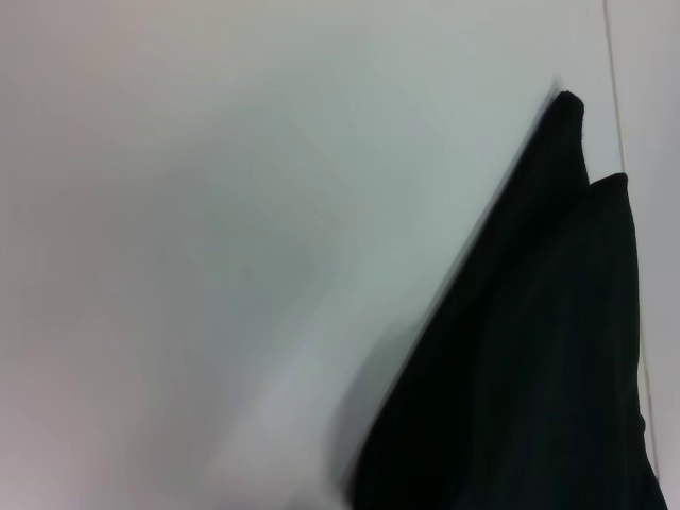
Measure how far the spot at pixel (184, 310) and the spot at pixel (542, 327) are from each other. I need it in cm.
About 16.1 cm apart.

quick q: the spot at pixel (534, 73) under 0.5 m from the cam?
Yes.

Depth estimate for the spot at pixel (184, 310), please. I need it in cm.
I'd say 13.5 cm.

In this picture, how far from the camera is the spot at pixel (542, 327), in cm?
25.0 cm from the camera.

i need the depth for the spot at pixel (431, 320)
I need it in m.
Its depth is about 0.217 m.

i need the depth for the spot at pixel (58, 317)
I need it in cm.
The depth is 11.4 cm.

